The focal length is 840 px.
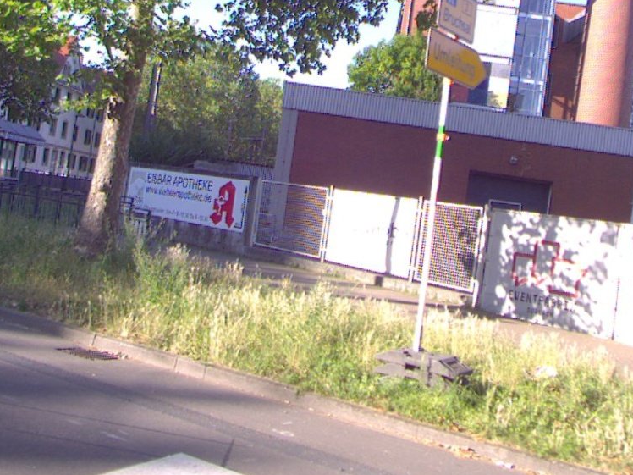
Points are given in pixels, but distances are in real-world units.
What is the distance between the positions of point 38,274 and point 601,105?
151 feet

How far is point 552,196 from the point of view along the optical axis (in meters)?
25.8

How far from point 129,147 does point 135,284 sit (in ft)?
8.42

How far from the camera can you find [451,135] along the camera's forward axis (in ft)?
85.0

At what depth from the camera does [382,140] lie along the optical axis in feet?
85.4

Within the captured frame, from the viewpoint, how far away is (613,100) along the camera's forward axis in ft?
165

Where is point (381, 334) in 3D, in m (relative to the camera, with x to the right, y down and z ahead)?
(0.69, 0.97, 8.85)

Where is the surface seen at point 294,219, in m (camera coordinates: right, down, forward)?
(-0.67, -0.54, 26.24)

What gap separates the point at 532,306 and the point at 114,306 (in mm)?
7905

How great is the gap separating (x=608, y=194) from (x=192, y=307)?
2004cm

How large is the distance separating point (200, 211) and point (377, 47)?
109ft

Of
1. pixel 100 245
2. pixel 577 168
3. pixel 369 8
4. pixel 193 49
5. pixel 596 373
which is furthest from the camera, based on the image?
pixel 577 168

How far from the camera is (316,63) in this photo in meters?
16.7

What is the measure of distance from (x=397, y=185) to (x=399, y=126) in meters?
1.78

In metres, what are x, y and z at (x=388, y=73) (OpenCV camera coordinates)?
(4.35, -9.52, 49.76)

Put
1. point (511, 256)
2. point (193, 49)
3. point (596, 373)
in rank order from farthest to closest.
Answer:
point (511, 256)
point (193, 49)
point (596, 373)

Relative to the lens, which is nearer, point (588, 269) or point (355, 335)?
point (355, 335)

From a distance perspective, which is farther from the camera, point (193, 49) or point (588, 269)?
point (588, 269)

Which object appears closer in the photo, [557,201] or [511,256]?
[511,256]

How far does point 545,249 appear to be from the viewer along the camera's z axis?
14.2m

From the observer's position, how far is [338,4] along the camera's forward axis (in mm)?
16906

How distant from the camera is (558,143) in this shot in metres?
25.8

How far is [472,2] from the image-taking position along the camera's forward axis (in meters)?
7.40
